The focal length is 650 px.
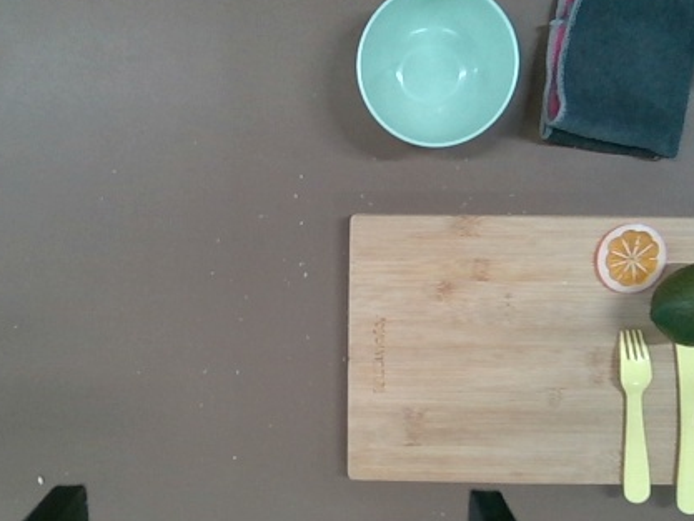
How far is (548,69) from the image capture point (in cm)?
51.3

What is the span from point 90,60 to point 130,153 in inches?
3.28

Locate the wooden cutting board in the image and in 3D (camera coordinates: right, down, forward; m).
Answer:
(490, 352), at (0.122, 0.079, 0.555)

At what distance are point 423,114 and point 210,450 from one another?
35.4cm

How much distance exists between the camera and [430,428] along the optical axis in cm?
56.7

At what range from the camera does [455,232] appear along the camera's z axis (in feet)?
1.770

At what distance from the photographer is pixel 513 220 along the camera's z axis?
21.17 inches

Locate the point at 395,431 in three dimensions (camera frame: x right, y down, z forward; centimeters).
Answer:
(4.2, 15.2, 56.8)

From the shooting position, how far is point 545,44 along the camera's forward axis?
0.528 m

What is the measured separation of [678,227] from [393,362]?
0.855ft

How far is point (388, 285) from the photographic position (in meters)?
0.547

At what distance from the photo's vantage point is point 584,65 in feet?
1.653

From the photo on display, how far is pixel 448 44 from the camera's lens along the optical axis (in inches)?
20.12

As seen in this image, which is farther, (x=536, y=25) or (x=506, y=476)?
(x=506, y=476)

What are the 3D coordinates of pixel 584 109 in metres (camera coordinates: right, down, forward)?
(0.182, -0.116, 0.498)

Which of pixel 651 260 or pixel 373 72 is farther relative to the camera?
pixel 651 260

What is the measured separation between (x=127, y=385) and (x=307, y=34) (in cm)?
34.7

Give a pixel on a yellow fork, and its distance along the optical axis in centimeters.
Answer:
[636, 416], 55.9 centimeters

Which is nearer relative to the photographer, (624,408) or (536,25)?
(536,25)
